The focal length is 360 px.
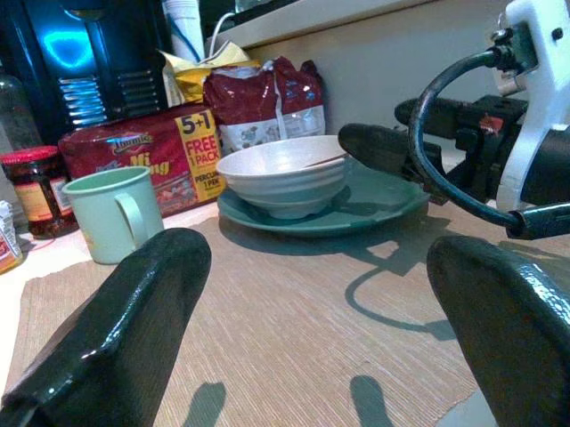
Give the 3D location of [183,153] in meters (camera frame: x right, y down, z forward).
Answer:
(-0.131, -0.077, 0.453)

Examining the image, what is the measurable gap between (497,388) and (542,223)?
0.091 m

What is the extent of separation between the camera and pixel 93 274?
339 mm

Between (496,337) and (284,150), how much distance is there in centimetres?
40.7

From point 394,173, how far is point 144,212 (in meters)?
0.240

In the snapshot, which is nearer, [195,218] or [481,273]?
[481,273]

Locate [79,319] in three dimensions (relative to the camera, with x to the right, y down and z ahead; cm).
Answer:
(-3.5, 1.8, 6.2)

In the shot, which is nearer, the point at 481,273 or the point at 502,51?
the point at 481,273

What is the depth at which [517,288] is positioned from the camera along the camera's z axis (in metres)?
0.068

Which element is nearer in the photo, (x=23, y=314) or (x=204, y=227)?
(x=23, y=314)

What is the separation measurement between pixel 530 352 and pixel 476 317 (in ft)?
0.055

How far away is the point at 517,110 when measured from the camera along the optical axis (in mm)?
197

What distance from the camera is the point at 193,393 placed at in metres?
0.193

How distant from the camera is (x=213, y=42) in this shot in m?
0.679

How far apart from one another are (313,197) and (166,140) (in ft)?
0.687

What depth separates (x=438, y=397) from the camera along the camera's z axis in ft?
0.564

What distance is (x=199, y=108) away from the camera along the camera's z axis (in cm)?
47.0

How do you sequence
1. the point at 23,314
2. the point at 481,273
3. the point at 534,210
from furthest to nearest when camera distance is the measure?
the point at 23,314, the point at 534,210, the point at 481,273

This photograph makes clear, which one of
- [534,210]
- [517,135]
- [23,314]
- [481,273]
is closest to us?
[481,273]

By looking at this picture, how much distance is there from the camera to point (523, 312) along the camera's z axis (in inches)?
2.58

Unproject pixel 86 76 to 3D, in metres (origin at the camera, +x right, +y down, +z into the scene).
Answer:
(-0.306, -0.212, 0.550)

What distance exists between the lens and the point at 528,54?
0.175m

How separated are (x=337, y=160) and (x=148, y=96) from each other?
0.418 m
